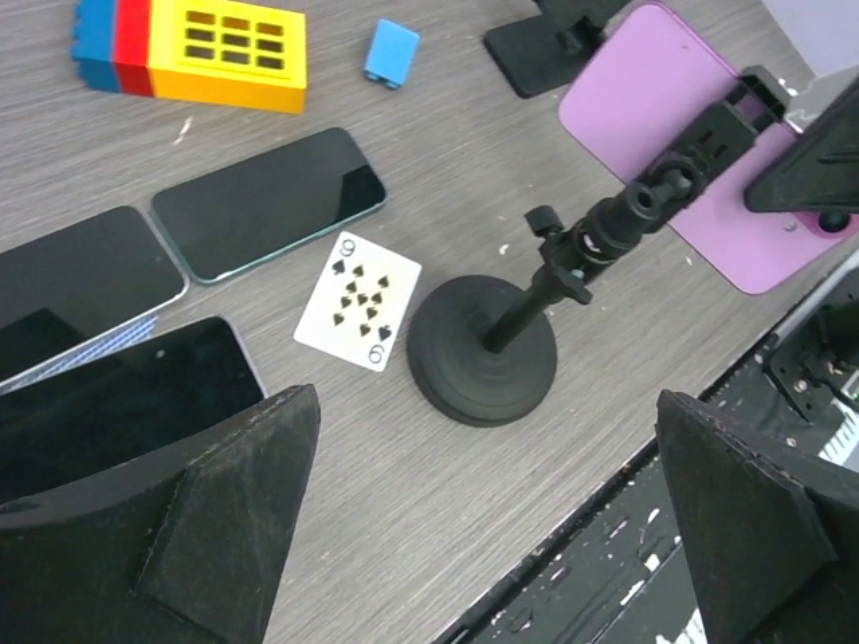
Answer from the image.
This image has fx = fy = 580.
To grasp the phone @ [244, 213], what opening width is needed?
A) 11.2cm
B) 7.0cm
B)

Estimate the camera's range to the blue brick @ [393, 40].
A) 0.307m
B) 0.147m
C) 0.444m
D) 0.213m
C)

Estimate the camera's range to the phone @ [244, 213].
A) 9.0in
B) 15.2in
B)

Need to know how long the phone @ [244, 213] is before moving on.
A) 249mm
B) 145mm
B)

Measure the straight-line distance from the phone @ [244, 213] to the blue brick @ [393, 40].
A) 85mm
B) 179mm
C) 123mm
B)

